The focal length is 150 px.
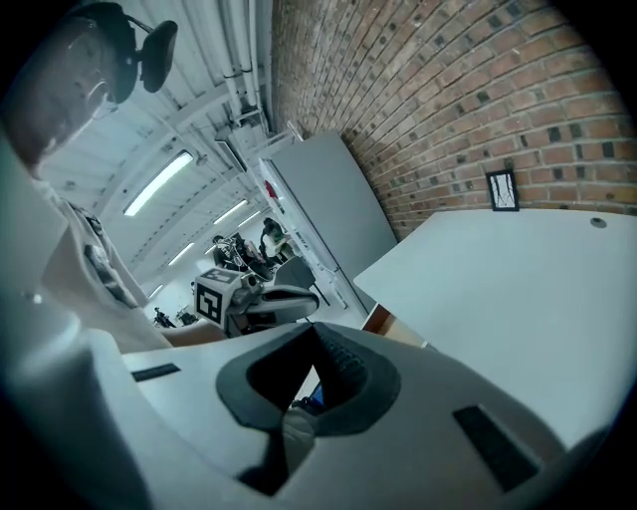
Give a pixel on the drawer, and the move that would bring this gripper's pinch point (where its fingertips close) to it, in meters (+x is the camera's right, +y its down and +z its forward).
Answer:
(383, 322), offset (0.329, 0.287, 0.544)

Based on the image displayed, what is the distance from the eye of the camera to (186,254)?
363.6cm

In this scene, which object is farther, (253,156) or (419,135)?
(253,156)

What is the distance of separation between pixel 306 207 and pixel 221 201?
3.86 metres

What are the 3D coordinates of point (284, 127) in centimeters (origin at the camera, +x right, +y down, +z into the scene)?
(-42.4, -161.3, 161.1)

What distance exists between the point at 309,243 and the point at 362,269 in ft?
1.57

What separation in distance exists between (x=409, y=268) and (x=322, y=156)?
32.45 inches

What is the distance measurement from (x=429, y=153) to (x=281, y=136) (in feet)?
4.71

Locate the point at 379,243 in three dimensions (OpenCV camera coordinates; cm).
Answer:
(45.4, -5.9, 103.6)

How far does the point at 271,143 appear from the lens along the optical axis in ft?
4.43

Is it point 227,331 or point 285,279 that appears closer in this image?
point 227,331

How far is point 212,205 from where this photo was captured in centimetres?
353.3

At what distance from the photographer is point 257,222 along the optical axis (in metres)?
4.04

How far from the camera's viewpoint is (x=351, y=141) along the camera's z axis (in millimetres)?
904

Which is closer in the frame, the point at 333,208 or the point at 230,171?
the point at 333,208

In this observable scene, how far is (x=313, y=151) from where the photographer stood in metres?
0.85

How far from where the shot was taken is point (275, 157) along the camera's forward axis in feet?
2.65

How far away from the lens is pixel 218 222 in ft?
12.39
